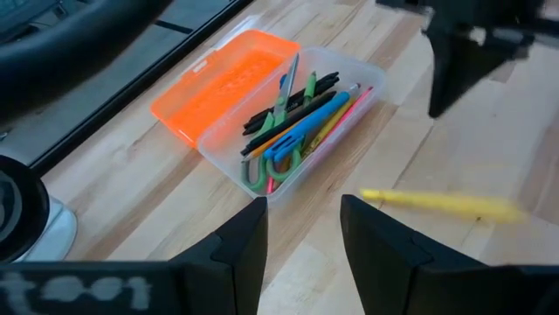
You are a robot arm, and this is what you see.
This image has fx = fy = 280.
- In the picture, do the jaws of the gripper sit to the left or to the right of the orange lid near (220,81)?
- right
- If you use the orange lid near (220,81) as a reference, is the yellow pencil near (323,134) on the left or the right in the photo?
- right
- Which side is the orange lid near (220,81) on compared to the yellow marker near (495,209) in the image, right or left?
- left
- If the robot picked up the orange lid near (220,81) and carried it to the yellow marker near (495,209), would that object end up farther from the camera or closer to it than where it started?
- closer
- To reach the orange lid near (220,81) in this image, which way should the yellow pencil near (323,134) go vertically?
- up
